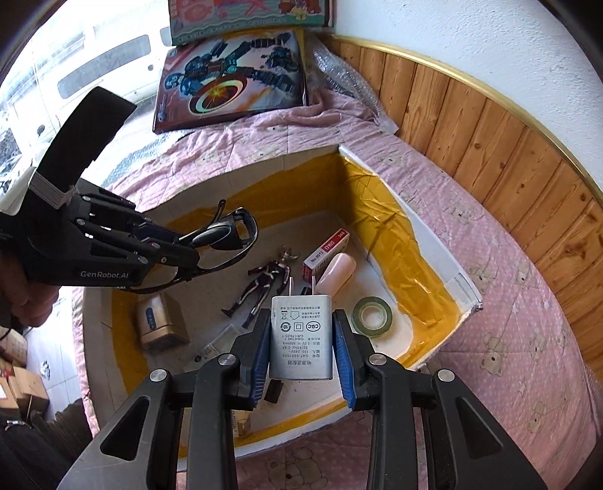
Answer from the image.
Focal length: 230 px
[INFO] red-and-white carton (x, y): [326, 250]
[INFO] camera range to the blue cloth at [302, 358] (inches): Not found
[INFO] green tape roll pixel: [372, 312]
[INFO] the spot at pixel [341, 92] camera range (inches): 20.0
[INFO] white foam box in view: True
